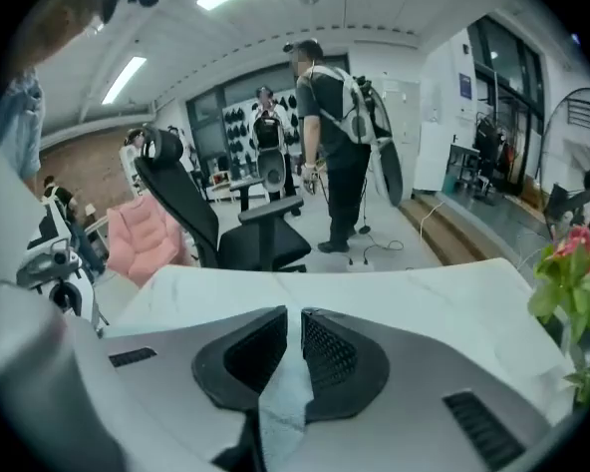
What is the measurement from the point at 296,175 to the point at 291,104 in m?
1.365

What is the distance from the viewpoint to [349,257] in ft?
4.195

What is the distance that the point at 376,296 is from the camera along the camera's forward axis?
16.4 centimetres

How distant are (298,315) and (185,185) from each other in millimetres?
793

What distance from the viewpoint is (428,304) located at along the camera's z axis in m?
0.137

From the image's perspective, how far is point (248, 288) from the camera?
197mm

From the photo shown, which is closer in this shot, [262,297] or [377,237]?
[262,297]

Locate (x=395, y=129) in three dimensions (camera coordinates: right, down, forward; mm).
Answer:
(1365, -1450, 1566)

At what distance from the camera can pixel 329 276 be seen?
200mm

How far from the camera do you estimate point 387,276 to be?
0.605ft

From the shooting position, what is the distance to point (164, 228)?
1.078 metres

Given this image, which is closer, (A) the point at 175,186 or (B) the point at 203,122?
(A) the point at 175,186

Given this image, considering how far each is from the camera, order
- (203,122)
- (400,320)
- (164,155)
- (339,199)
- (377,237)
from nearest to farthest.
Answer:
1. (400,320)
2. (164,155)
3. (339,199)
4. (377,237)
5. (203,122)

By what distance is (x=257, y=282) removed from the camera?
0.674 ft

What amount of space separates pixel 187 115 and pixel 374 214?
4387mm

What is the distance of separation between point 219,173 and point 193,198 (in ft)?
9.852

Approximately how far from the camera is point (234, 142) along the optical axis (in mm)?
2833

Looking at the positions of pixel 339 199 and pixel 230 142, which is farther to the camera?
pixel 230 142

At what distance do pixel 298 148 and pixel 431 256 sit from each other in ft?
8.907

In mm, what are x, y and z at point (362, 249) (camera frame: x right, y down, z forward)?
(634, 133, 1348)

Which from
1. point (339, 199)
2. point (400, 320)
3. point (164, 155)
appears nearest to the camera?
point (400, 320)

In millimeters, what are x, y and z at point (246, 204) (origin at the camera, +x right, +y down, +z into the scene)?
(-344, -227, 1031)

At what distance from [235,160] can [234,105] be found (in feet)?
3.889
